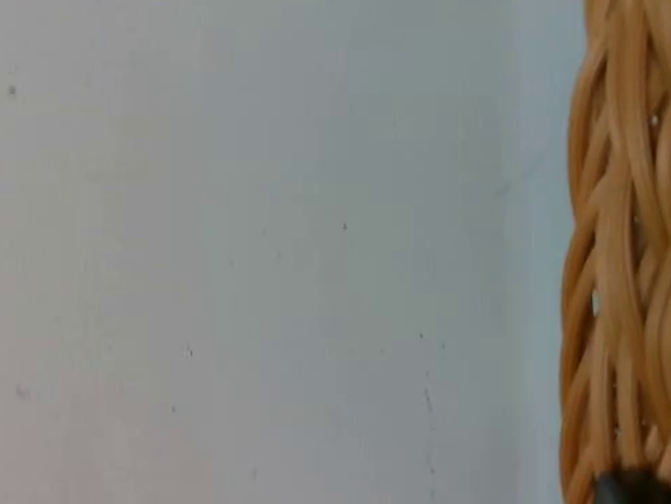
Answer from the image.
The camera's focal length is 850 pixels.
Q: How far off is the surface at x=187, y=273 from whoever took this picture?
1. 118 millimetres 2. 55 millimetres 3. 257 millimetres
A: 3
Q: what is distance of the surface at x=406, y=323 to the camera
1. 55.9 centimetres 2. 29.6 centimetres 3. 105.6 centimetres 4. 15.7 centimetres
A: 2
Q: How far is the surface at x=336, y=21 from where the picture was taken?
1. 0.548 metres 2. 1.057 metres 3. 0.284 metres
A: 3
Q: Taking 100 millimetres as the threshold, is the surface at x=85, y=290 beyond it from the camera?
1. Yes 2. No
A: 1
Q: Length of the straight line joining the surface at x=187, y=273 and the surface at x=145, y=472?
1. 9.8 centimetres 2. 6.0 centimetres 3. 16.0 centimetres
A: 2
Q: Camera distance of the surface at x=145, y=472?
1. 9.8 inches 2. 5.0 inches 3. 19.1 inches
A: 1
